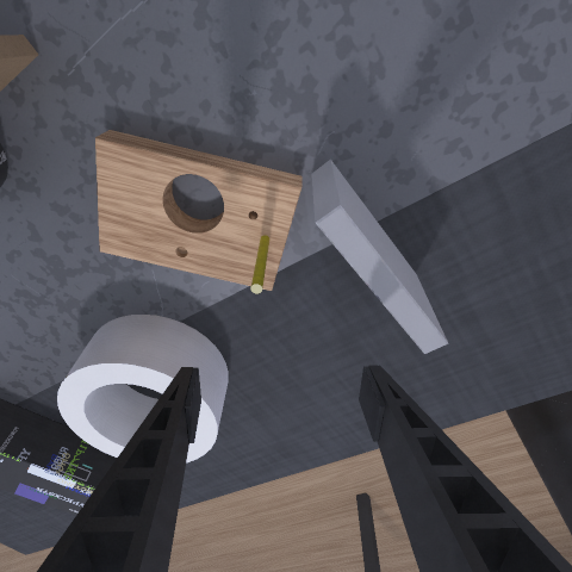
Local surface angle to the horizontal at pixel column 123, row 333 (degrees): 90 degrees
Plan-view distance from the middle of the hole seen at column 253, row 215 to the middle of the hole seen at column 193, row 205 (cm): 3 cm
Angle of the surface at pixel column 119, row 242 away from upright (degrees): 90 degrees
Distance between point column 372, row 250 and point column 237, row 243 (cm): 8 cm
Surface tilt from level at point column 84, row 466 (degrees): 90 degrees
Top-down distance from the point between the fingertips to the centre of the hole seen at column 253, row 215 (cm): 4 cm
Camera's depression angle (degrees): 56 degrees
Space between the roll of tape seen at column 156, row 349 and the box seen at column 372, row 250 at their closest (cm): 13 cm
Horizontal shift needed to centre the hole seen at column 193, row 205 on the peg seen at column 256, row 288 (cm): 4 cm
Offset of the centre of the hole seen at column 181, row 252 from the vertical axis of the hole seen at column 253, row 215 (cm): 5 cm
